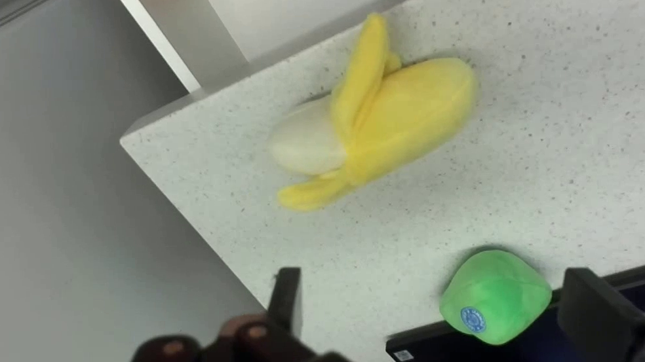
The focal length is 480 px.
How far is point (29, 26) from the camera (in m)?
0.40
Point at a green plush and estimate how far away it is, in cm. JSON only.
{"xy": [494, 296], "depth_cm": 33.5}
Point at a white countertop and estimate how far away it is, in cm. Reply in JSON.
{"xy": [602, 149], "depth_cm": 29.7}
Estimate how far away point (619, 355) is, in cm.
12.8
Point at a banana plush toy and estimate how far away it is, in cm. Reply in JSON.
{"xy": [413, 120], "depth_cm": 25.4}
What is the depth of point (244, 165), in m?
0.35
